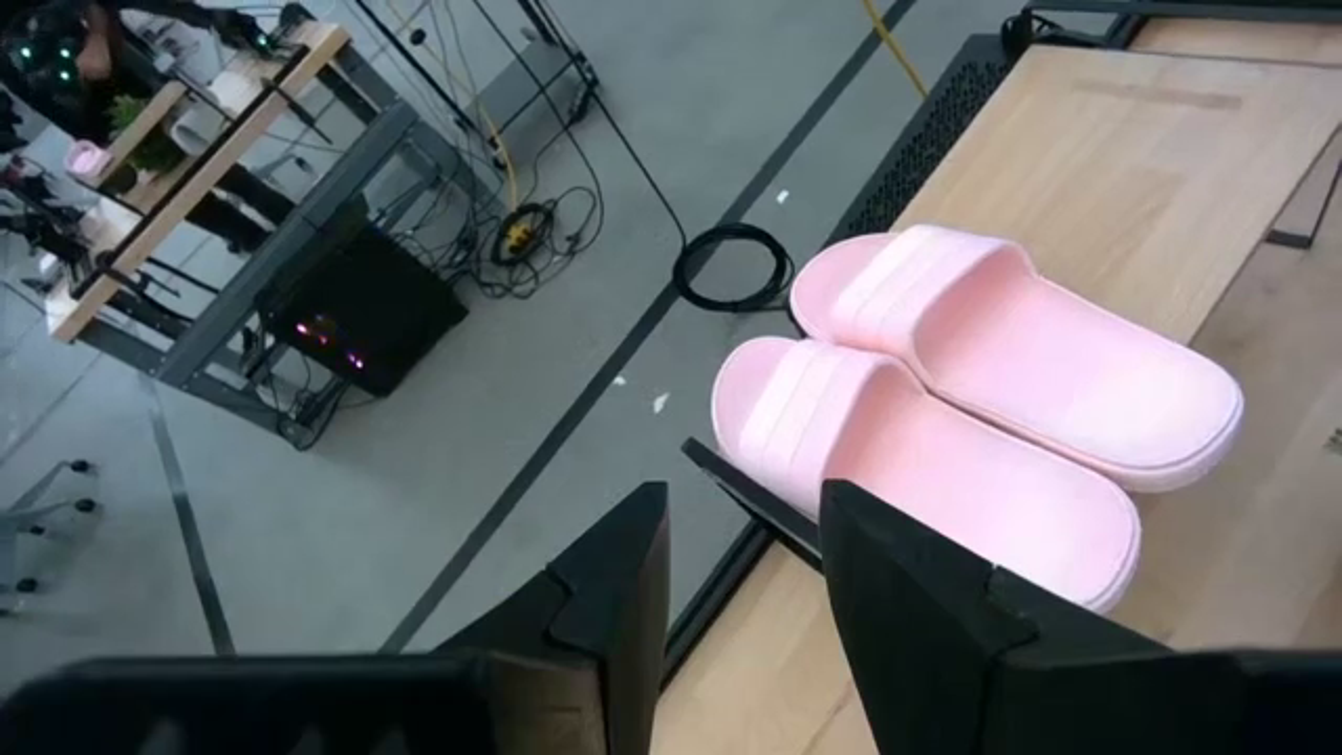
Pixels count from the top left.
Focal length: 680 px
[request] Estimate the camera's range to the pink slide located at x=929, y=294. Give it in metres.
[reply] 0.367 m from the camera.
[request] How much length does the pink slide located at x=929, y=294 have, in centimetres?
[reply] About 24.4 cm, I think.
